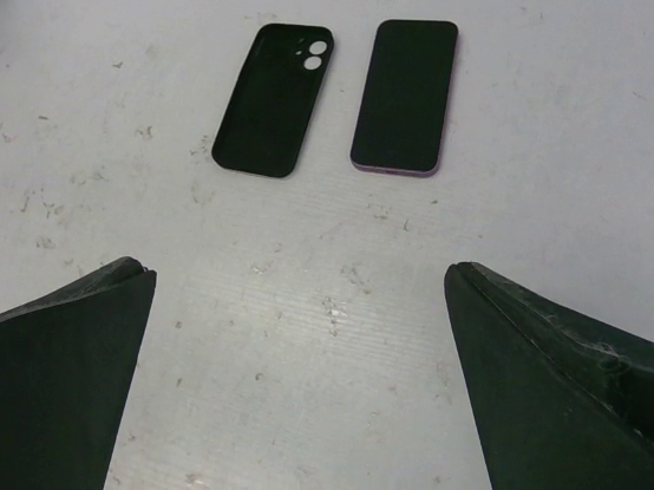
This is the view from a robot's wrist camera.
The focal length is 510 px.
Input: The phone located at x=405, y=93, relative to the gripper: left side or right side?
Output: right
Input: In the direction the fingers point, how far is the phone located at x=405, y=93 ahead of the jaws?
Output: about 26.5cm
